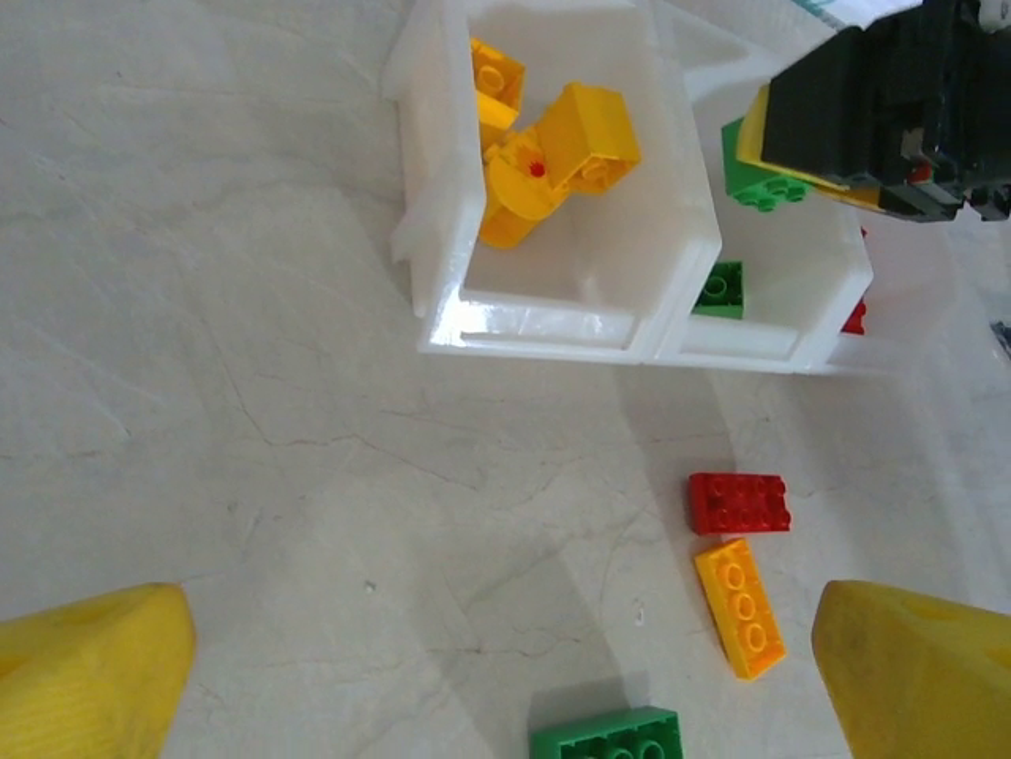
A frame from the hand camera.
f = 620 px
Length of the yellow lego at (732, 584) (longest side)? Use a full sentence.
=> From one end to the other, the yellow lego at (732, 584) is roughly 67 millimeters.
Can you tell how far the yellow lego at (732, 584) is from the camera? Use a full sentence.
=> The range from the camera to the yellow lego at (732, 584) is 324 millimeters.
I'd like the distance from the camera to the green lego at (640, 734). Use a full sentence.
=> The distance from the camera to the green lego at (640, 734) is 262 millimeters.
